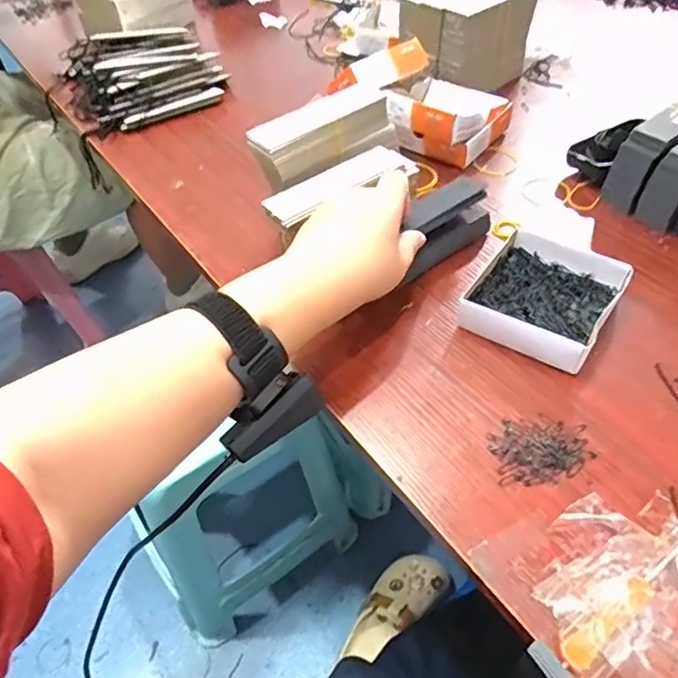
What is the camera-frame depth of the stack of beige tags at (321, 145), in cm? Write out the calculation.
Edge pixels: (256, 159), (386, 111)
Real span across the line of sight ~ 11.9 cm
Span in pixels = sqrt((386 - 256)**2 + (159 - 111)**2) = 139 px
Focal length ~ 580 px
Distance = focal length * real span / span in pixels = 580 * 11.9 / 139 = 49.7 cm
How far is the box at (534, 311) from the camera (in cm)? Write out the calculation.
Edge pixels: (483, 270), (605, 322)
Real span across the line of sight ~ 10.4 cm
Span in pixels = sqrt((605 - 483)**2 + (322 - 270)**2) = 133 px
Distance = focal length * real span / span in pixels = 580 * 10.4 / 133 = 45.4 cm
